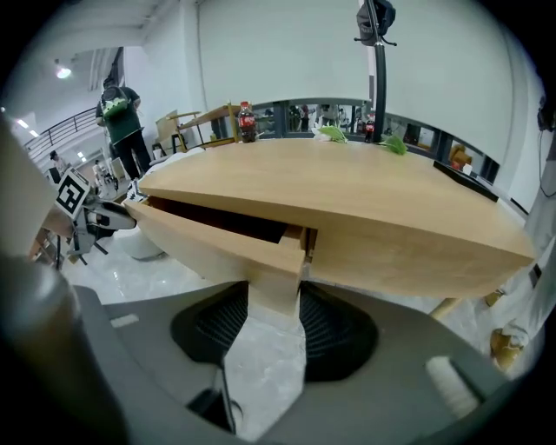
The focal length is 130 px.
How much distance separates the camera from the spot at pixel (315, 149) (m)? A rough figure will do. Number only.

0.24

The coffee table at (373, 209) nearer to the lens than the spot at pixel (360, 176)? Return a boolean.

true

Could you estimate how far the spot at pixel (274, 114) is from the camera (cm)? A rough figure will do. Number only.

108

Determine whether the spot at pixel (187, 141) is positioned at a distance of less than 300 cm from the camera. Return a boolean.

true

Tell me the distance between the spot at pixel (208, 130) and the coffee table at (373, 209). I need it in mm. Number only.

1894

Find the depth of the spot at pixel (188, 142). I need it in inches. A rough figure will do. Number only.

50

